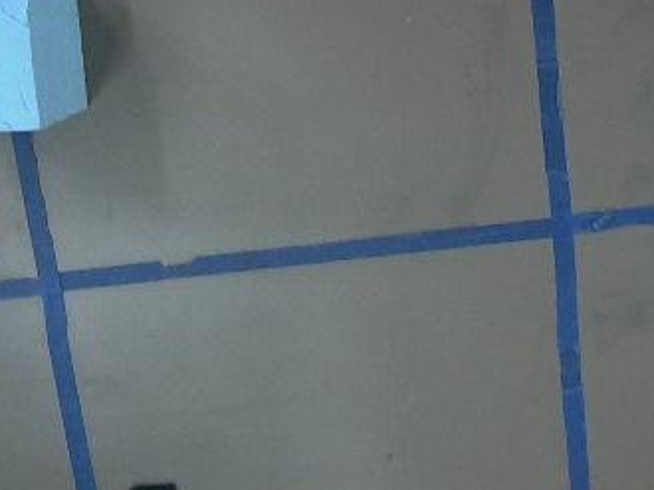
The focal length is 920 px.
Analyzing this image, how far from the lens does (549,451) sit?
1.501 ft

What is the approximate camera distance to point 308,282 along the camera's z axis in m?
0.44

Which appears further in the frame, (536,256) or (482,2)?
(536,256)

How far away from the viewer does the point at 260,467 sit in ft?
1.54

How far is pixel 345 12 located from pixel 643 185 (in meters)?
0.16

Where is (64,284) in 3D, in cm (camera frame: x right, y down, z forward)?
(-12.4, 1.8, 44.7)

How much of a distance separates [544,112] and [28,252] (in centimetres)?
24.9

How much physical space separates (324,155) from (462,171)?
64 mm

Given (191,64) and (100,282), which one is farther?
(100,282)

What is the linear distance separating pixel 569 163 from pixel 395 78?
89mm

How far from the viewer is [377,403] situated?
1.494ft

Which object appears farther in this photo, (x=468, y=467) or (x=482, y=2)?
(x=468, y=467)

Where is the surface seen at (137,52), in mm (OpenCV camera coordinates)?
(-85, -86, 414)

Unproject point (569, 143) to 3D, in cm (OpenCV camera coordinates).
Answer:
(11.1, -4.6, 41.3)

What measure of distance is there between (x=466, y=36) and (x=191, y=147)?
135 millimetres

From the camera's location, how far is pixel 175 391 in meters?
0.46

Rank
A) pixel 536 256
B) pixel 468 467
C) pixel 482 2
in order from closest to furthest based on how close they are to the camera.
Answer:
pixel 482 2 < pixel 536 256 < pixel 468 467

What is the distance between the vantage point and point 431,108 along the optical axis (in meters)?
0.41

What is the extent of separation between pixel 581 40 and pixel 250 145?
0.515ft

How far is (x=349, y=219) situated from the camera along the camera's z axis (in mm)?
430

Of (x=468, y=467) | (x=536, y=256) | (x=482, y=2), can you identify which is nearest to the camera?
(x=482, y=2)

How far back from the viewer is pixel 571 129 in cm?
41.1

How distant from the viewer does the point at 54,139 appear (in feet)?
1.40
